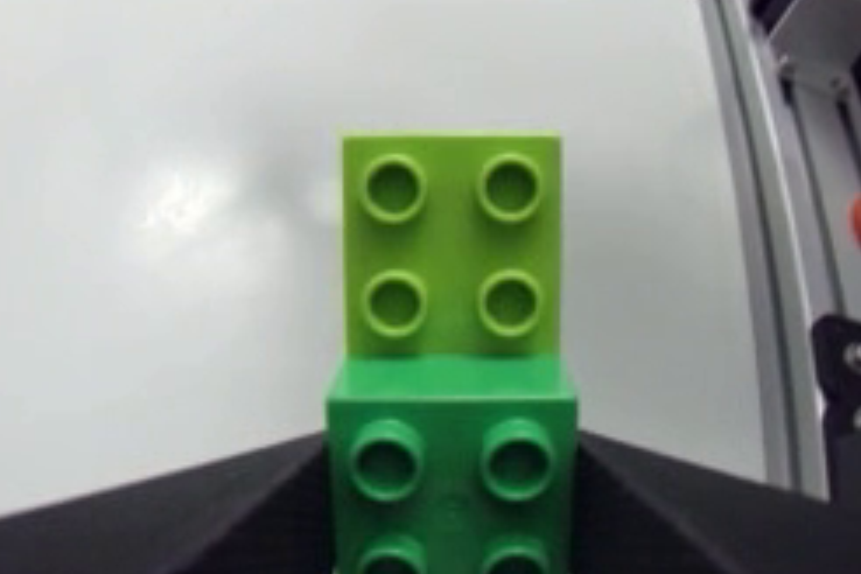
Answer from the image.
**Please work out how wide the lime brick located at (449,194) is.**
29 mm

**what depth is the lime brick located at (449,194) at**
108 mm

